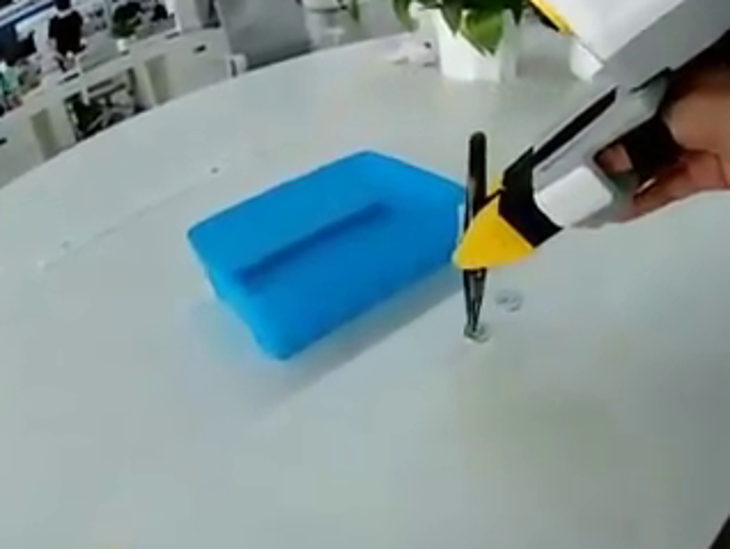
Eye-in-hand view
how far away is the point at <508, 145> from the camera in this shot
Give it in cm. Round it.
51
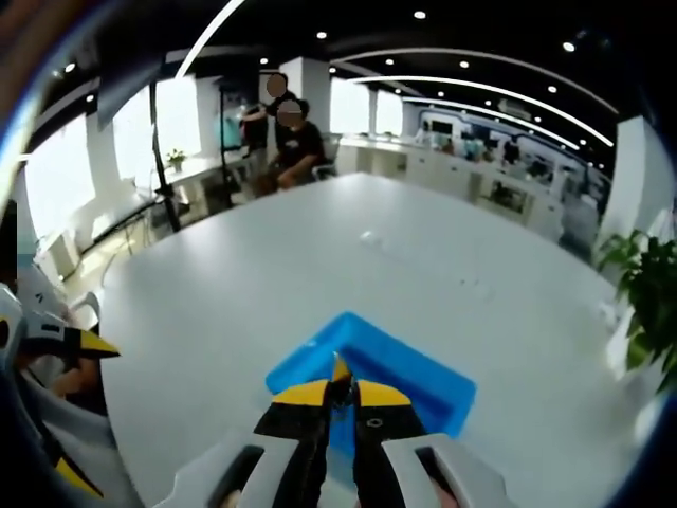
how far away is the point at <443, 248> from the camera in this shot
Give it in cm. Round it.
48
